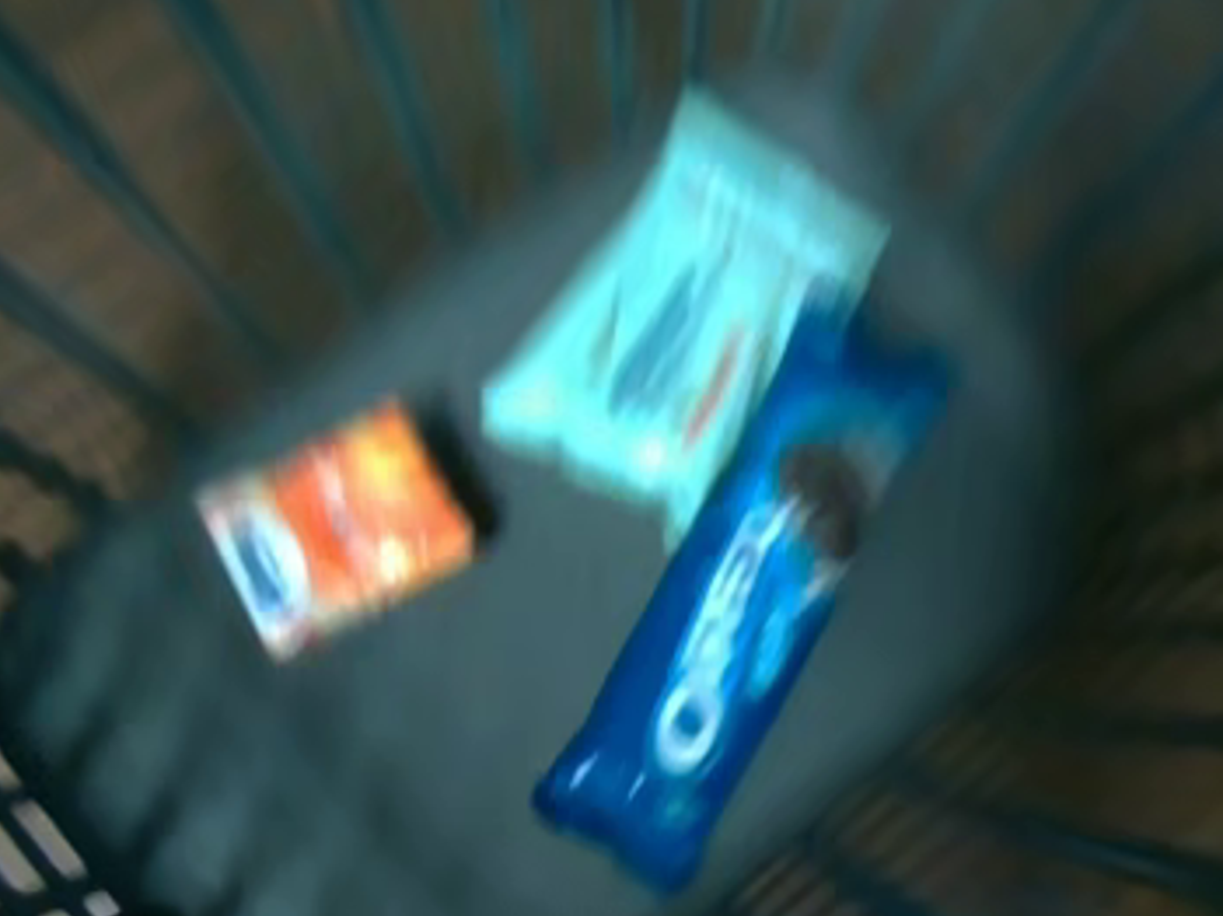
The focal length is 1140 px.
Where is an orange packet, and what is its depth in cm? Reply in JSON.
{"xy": [333, 526], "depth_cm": 35.8}
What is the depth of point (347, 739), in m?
0.380
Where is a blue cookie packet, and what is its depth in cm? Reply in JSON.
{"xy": [742, 624], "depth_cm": 37.2}
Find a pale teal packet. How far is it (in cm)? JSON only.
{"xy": [669, 309], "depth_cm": 39.4}
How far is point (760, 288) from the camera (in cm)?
40.0
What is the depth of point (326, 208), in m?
0.323
